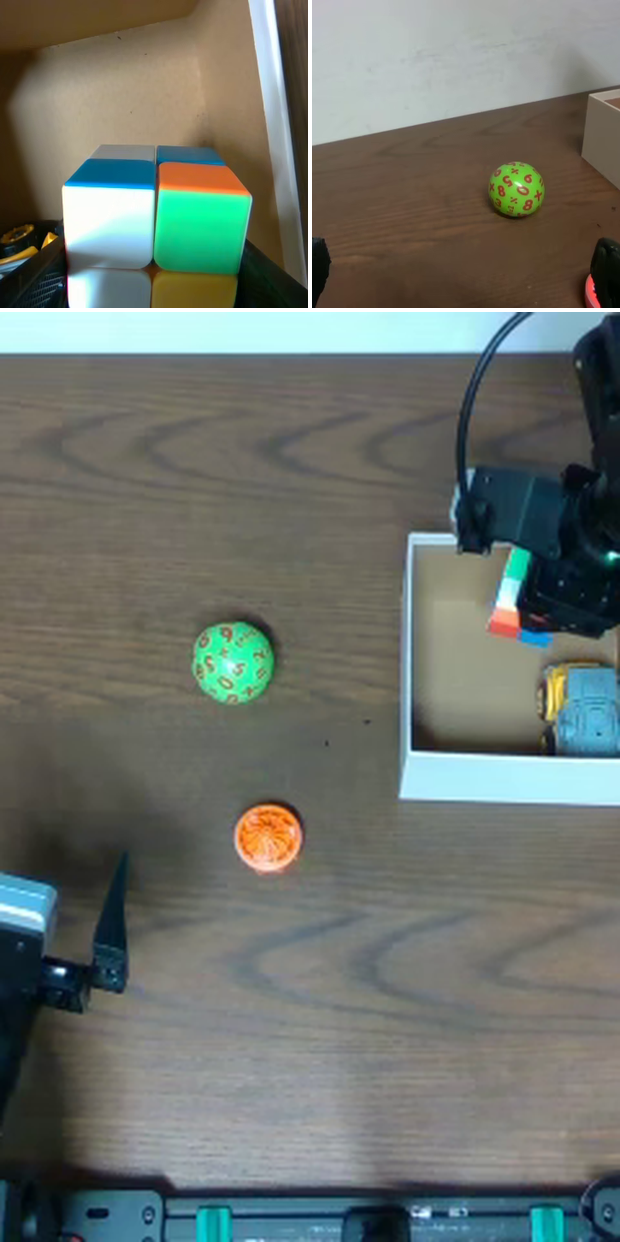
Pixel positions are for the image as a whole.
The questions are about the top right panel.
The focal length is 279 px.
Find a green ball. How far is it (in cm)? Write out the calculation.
Location: (516, 188)
Endpoints: (488, 189), (544, 189)
Size in the image = 544 - 488 = 56 px
Physical size ≈ 6.3 cm
Depth = focal length × physical size / size in the image = 279 × 6.3 / 56 = 31.4 cm
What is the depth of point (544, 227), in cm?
32.4
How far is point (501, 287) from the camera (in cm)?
26.6
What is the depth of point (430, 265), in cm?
29.8
